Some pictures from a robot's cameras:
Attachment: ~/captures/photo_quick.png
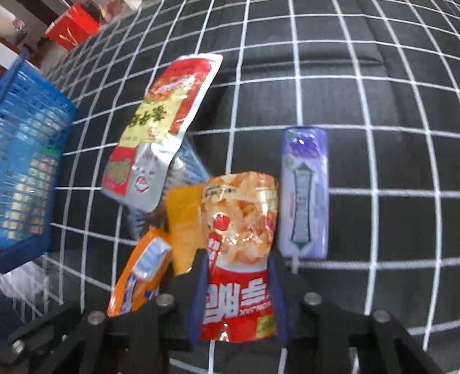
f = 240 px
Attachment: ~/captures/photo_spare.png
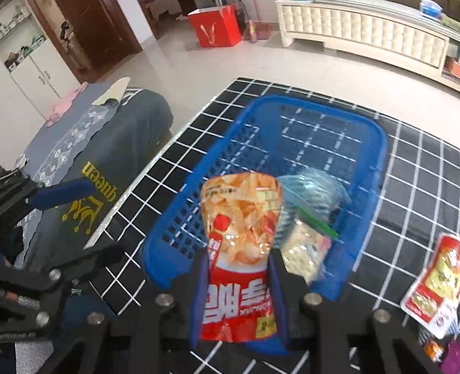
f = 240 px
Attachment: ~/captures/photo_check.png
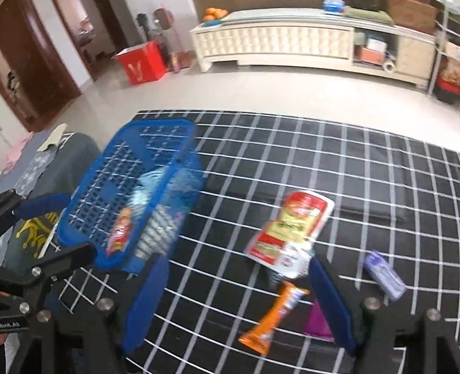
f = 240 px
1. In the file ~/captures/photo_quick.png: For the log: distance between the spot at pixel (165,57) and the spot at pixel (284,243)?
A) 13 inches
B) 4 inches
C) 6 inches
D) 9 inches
D
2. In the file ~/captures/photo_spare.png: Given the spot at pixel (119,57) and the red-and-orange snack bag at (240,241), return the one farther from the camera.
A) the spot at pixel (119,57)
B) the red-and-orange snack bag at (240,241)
A
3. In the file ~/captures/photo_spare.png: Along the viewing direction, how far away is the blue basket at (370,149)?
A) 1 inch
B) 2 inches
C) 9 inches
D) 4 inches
C
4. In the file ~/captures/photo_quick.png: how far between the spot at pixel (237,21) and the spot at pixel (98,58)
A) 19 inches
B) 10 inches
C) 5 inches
B
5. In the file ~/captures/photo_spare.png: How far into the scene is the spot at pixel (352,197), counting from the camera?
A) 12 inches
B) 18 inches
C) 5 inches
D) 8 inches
A
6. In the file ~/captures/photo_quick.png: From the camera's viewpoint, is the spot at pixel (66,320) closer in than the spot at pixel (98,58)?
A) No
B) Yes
B
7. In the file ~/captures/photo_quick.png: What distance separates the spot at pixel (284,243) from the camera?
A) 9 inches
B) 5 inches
B
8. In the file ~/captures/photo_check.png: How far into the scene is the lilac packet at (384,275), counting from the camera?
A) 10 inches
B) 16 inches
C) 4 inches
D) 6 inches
A
